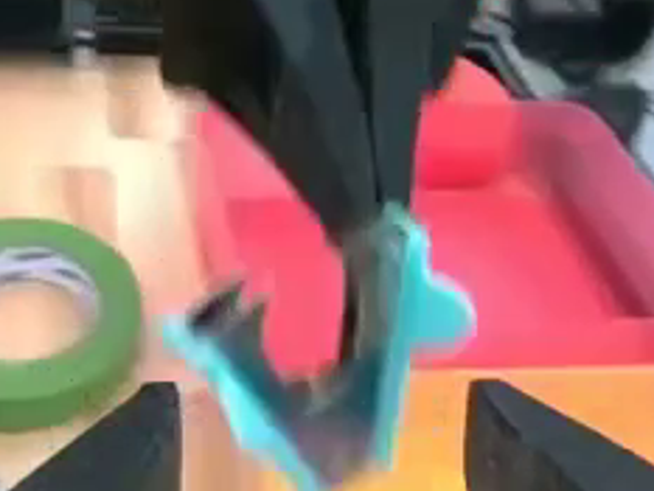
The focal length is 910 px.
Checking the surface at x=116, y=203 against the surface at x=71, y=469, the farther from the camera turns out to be the surface at x=116, y=203.
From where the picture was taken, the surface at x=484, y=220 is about 58.9 cm away.
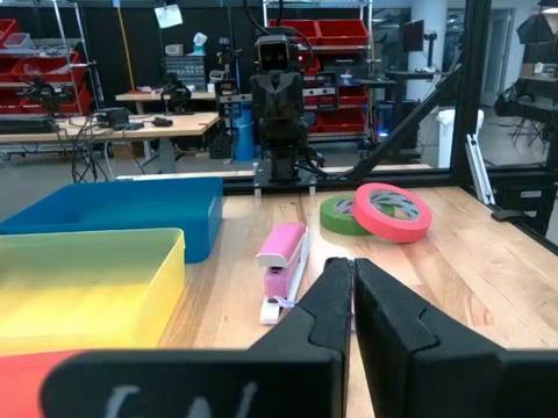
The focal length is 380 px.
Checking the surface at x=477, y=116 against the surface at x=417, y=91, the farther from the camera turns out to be the surface at x=417, y=91.
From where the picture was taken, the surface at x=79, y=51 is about 389.5 cm away.
